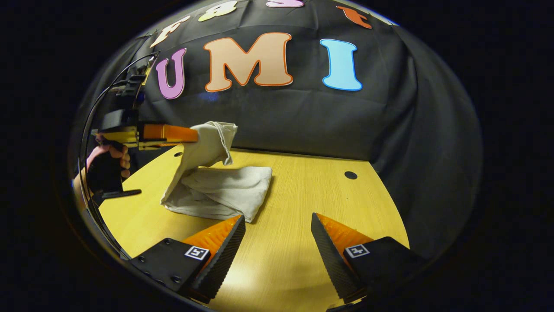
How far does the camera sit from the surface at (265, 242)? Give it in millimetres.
268 mm from the camera.

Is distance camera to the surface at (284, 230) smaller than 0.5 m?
yes

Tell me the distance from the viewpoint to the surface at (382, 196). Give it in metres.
0.374 m.

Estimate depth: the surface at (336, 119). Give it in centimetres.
It's about 50.2 cm away.

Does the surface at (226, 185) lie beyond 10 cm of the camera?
yes

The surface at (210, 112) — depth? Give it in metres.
The camera is 0.552 m from the surface at (210, 112).

